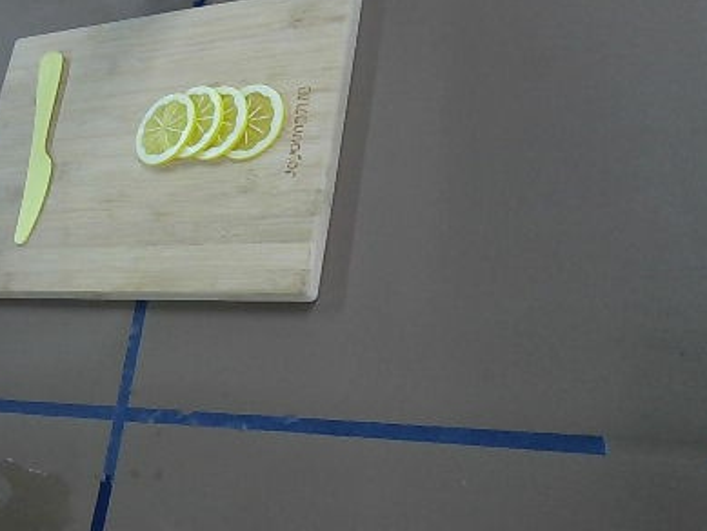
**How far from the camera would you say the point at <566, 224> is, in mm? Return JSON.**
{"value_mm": 507}

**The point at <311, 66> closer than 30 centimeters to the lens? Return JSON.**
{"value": false}

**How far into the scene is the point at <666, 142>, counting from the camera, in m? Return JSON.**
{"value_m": 0.501}

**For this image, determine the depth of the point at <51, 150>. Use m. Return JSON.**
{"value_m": 0.674}

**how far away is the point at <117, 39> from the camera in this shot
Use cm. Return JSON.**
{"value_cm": 69.0}

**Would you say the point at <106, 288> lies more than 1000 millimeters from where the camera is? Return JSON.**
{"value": false}

